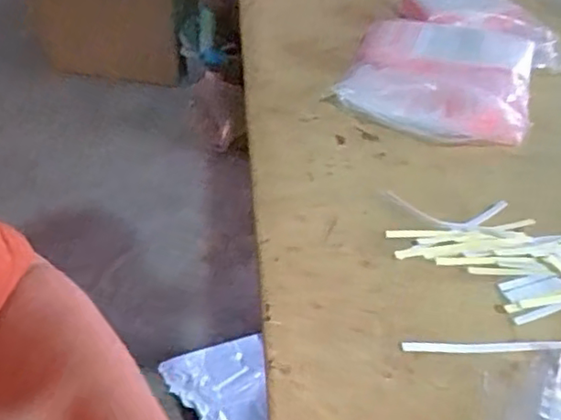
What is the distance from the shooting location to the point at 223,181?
1670 mm

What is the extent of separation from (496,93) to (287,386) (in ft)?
1.055

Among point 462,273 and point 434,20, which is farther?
point 434,20

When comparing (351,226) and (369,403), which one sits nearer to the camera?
(369,403)

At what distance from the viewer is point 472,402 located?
319 millimetres

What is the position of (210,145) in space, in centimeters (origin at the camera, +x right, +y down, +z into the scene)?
(-19.0, -17.4, 174.2)

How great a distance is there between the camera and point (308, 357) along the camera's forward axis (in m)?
0.342

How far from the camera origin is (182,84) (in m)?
1.891

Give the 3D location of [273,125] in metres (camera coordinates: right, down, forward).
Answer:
(-0.006, -0.070, 0.532)

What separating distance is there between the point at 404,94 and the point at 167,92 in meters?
1.438

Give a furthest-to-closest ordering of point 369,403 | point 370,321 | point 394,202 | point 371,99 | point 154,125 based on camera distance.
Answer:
point 154,125 → point 371,99 → point 394,202 → point 370,321 → point 369,403

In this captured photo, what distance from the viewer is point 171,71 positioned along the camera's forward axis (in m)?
1.915

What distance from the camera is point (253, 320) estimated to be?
1329 millimetres

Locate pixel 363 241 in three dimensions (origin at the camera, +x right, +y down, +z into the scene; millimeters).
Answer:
(56, 21, 418)

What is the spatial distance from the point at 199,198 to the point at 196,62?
0.439 metres

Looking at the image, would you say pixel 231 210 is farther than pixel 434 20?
Yes

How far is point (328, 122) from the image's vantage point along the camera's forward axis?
531 millimetres

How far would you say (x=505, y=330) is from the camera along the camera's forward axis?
0.358 m

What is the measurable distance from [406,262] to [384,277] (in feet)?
0.072

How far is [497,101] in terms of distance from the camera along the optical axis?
0.510 m

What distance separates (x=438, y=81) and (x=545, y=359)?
26.6cm

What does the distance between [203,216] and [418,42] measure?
3.639ft

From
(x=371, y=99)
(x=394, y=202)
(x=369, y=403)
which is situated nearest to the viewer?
(x=369, y=403)
